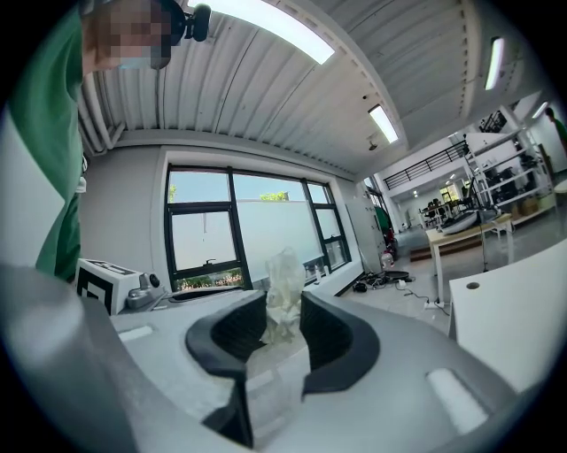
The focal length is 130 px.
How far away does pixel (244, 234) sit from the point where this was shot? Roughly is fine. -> 1.9 metres
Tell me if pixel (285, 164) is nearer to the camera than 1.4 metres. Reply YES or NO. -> NO
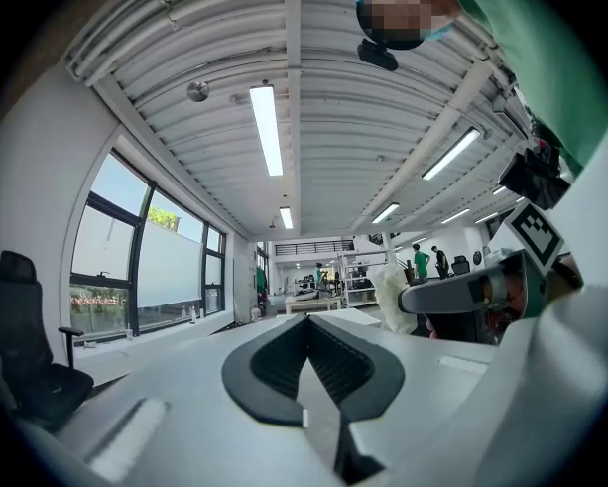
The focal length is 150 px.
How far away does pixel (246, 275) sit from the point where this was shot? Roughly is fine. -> 3.9 metres
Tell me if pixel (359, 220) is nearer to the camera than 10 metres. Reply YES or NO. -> YES
